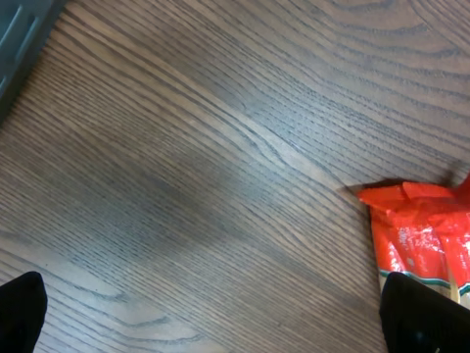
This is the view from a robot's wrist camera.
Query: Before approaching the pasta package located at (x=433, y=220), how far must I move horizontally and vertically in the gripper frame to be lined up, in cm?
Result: 15.7 cm right; 5.1 cm down
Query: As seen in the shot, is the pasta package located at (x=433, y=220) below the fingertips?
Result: no
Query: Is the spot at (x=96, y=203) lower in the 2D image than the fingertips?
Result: no
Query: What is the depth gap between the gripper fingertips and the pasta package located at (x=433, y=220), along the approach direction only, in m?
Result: 0.114 m
